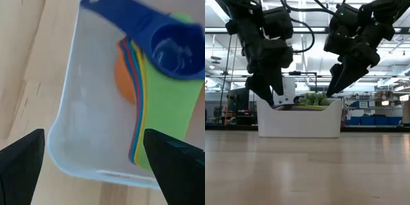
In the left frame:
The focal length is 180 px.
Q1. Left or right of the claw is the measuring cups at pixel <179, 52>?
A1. Right

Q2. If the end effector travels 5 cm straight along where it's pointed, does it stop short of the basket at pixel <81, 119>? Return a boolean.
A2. True

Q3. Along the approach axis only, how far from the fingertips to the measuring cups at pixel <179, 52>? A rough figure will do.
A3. 8 cm

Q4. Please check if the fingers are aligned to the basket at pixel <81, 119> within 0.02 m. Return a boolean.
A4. False

